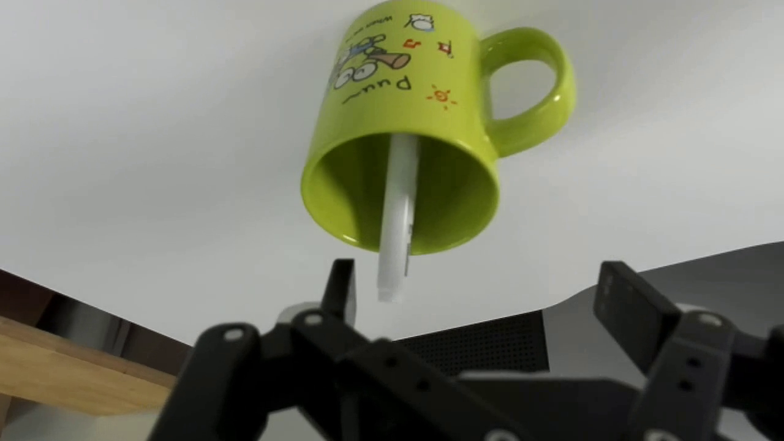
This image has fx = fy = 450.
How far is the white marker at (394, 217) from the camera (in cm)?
21.0
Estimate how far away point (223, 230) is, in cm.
39.3
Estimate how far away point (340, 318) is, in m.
0.124
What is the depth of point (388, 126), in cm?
16.7
